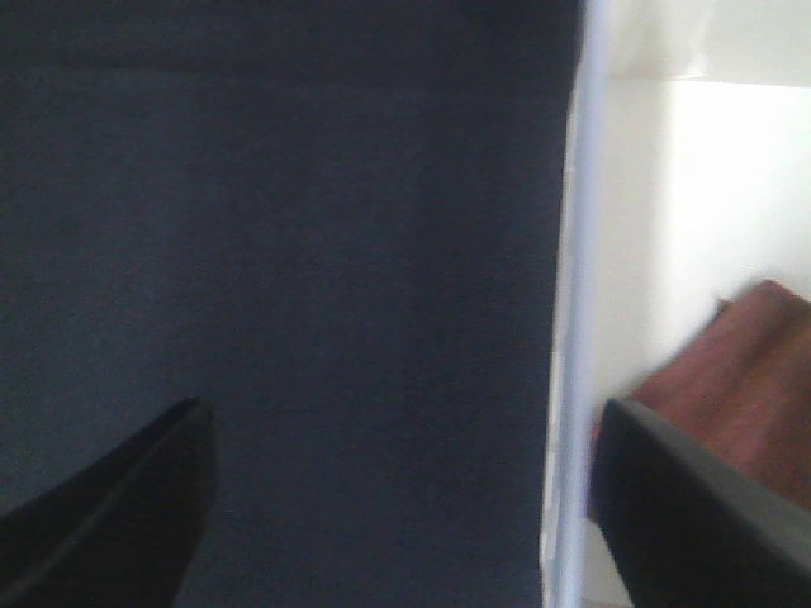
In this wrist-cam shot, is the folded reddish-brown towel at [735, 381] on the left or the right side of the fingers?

right

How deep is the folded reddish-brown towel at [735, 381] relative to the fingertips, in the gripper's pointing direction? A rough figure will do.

roughly 221 millimeters

